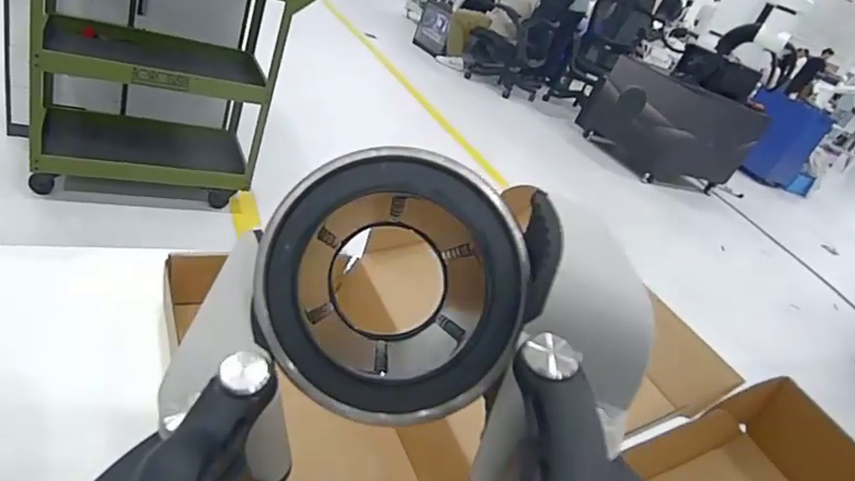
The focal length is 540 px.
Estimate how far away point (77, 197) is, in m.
1.57
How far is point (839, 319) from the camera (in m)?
2.46
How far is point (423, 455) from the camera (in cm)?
48.2
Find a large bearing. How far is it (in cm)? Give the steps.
Location: (394, 362)
Edge pixels: (367, 421), (414, 151)
Size in pixels = sqrt((414 - 367)^2 + (421 - 151)^2) = 274 px
Physical size ≈ 5.3 cm
Distance from the camera = focal length * physical size / size in pixels = 540 * 5.3 / 274 = 10.4 cm
